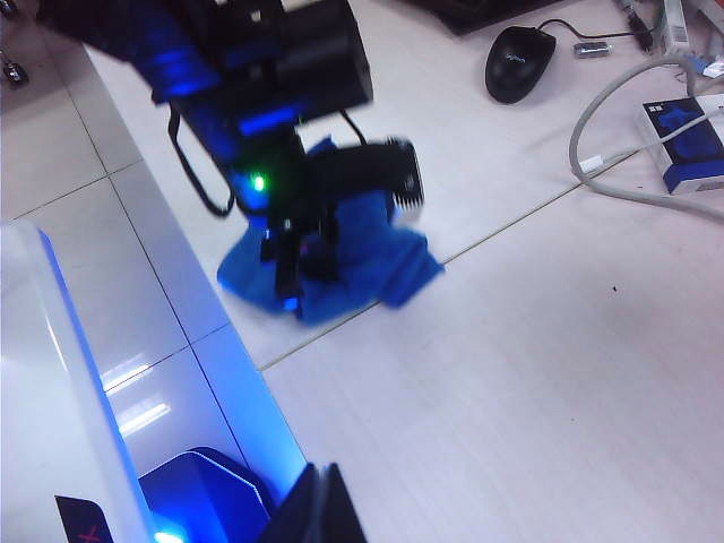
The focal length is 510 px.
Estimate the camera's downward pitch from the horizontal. 62°
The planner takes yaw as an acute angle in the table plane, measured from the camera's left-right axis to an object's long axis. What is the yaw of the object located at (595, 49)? 3°
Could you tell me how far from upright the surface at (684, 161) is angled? 85°
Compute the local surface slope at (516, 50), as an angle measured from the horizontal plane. 10°
